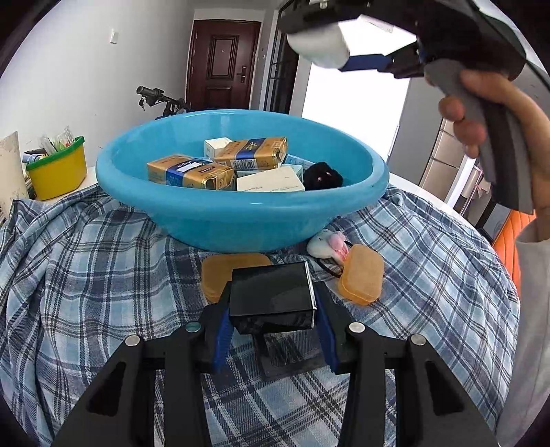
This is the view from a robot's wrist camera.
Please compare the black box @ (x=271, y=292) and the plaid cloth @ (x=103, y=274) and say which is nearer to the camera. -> The black box
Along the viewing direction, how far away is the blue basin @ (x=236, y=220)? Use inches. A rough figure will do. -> 4 in
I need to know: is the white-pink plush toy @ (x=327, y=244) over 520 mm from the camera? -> No
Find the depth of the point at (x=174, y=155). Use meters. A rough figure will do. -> 0.22 m
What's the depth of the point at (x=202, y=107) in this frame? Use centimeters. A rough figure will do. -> 331 cm
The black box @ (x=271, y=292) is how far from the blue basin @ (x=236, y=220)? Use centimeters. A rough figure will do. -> 4 cm
